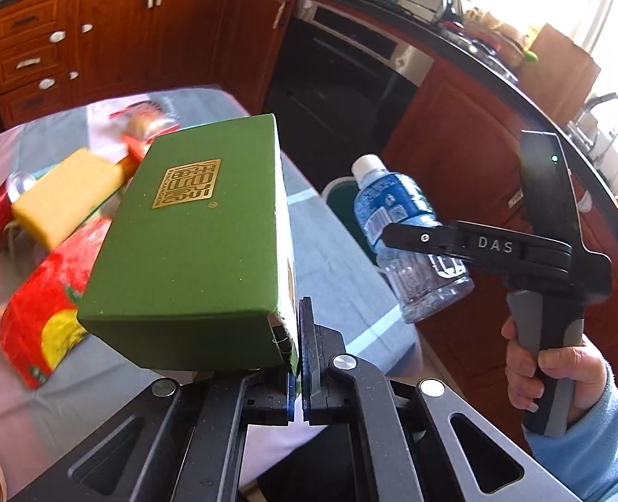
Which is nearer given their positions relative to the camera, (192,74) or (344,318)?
(344,318)

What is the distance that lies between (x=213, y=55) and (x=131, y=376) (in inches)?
60.82

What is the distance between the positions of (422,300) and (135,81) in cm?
153.6

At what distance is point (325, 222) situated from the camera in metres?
0.391

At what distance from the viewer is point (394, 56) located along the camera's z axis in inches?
22.90

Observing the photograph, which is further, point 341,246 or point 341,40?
point 341,40

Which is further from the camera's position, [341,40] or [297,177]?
[341,40]

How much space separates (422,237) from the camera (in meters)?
0.187

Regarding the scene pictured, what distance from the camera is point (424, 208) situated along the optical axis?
0.709ft

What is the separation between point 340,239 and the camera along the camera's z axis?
381 mm

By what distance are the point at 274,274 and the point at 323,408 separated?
0.130 feet

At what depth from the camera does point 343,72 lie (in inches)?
28.71

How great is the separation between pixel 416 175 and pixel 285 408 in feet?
2.358

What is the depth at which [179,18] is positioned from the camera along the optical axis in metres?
0.889

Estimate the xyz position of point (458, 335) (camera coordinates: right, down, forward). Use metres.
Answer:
(0.442, 0.250, 0.725)

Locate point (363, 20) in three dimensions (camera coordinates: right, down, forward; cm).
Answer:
(16.4, -63.9, 58.9)

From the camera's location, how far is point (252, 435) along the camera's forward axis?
21.0 cm
